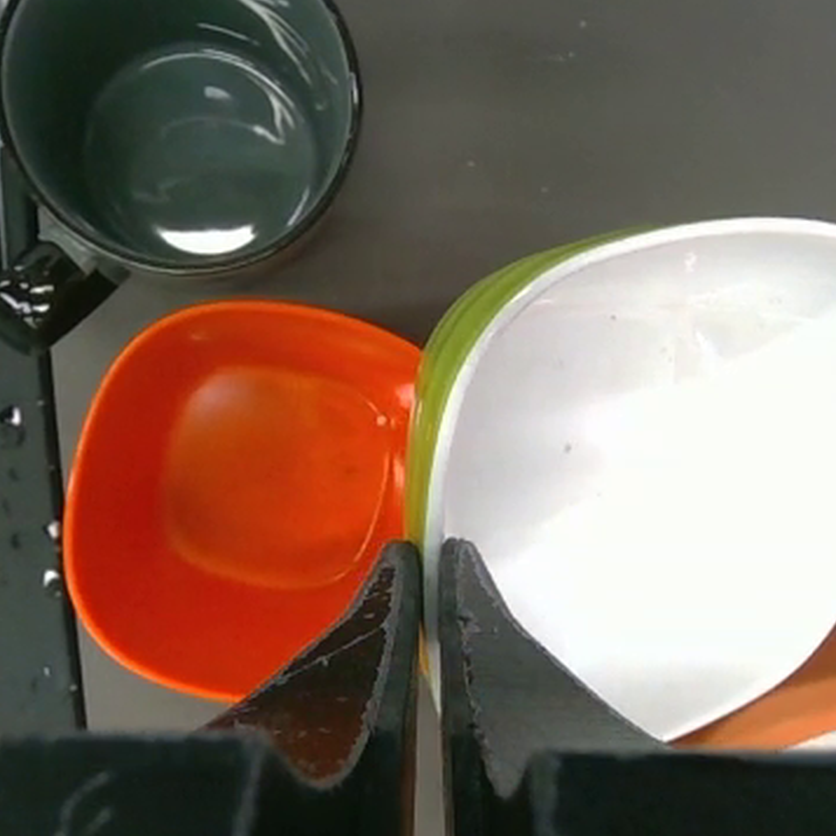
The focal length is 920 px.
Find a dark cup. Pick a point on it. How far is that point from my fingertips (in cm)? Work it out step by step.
Where the fingertips would meet: at (433, 563), depth ≈ 14.9 cm
Dark cup: at (179, 97), depth ≈ 30.1 cm
Ahead = object depth - fingertip depth = 30.1 - 14.9 = 15.2 cm
Right of the fingertips ≈ -8.8 cm
Down from the fingertips ≈ -13.3 cm
Straight-line distance = √(ahead² + right² + down²) = √(15.2² + (-8.8)² + (-13.3)²) = 22.0 cm
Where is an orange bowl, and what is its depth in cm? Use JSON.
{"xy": [235, 499], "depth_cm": 32.1}
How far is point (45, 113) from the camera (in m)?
0.255
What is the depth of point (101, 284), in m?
0.261
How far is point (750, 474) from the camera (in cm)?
17.2
